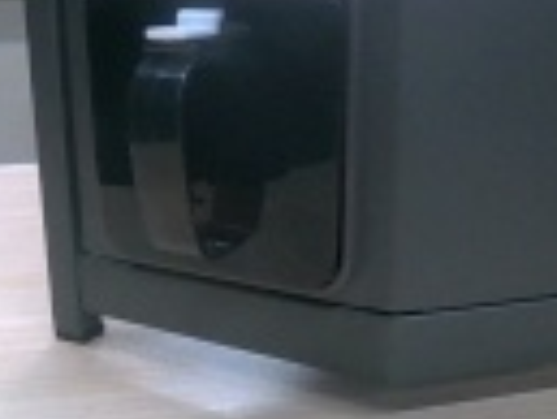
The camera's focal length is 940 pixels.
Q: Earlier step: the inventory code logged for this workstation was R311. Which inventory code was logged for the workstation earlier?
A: It was R311.
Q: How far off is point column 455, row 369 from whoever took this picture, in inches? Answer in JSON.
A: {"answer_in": 8.3}
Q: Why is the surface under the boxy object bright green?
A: It isn't green; the surface is a pale beige, wood-like colour.
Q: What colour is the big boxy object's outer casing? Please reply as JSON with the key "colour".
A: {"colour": "dark grey"}
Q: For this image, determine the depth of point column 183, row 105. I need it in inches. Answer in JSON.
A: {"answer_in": 7.2}
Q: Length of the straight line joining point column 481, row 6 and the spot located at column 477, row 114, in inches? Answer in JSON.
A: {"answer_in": 0.9}
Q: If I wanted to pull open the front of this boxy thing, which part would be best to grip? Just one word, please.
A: Handle
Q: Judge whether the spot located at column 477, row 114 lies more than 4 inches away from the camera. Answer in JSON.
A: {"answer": true}
